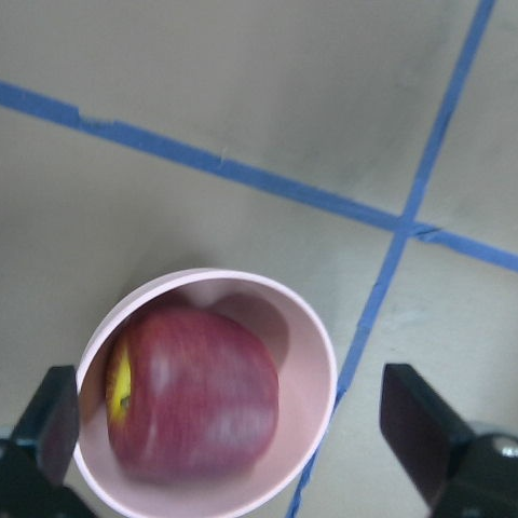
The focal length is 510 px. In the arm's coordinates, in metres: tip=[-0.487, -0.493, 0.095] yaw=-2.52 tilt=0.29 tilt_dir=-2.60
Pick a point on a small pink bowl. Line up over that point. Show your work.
Small pink bowl: pixel (253, 299)
Where the gripper would land: (176, 312)
Offset right in the image ≈ 0.041 m
Offset up in the image ≈ -0.001 m
Image right, in the arm's axes = (cos(yaw), sin(yaw)) = (cos(-2.52), sin(-2.52)) = (-0.813, -0.582)
Image up, in the arm's axes = (-sin(yaw), cos(yaw)) = (0.582, -0.813)
Move = offset right * image right + offset up * image up = 0.041 * (-0.813, -0.582) + (-0.001) * (0.582, -0.813) = (-0.034, -0.023) m
Target = tip + move = (-0.487, -0.493) + (-0.034, -0.023) = (-0.521, -0.516) m
Distance to move = sqrt((-0.034)^2 + (-0.023)^2) = 0.041 m
Lined up already (within 0.02 m)? 0.041 >= 0.02, so no
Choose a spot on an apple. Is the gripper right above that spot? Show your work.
Apple: pixel (193, 380)
Where the gripper would land: (176, 312)
Offset right in the image ≈ 0.004 m
Offset up in the image ≈ -0.026 m
Image right, in the arm's axes = (cos(yaw), sin(yaw)) = (cos(-2.52), sin(-2.52)) = (-0.813, -0.582)
Image up, in the arm's axes = (-sin(yaw), cos(yaw)) = (0.582, -0.813)
Move = offset right * image right + offset up * image up = 0.004 * (-0.813, -0.582) + (-0.026) * (0.582, -0.813) = (-0.018, 0.019) m
Target = tip + move = (-0.487, -0.493) + (-0.018, 0.019) = (-0.505, -0.474) m
Distance to move = sqrt((-0.018)^2 + 0.019^2) = 0.026 m
Lined up (within 0.02 m)? 0.026 >= 0.02, so no
